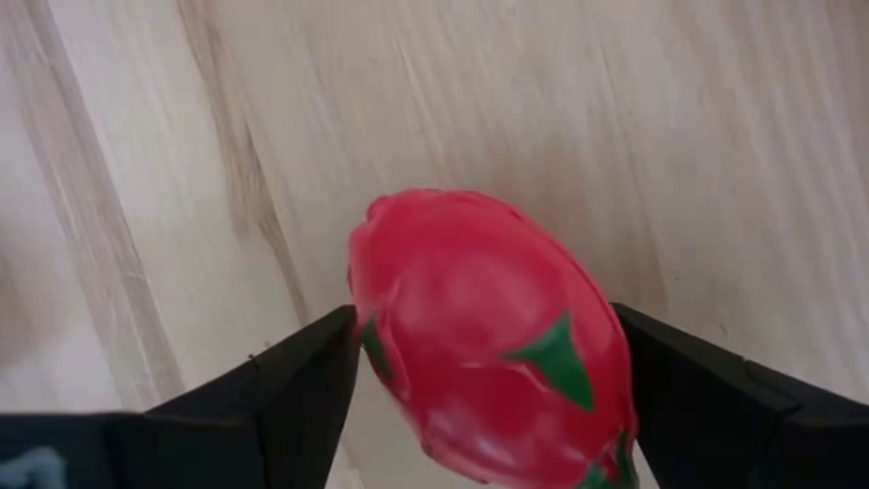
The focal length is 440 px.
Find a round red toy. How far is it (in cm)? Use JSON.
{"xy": [496, 345], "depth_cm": 7.2}
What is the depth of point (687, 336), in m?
0.08
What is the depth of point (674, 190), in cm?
10.5
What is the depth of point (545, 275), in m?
0.07
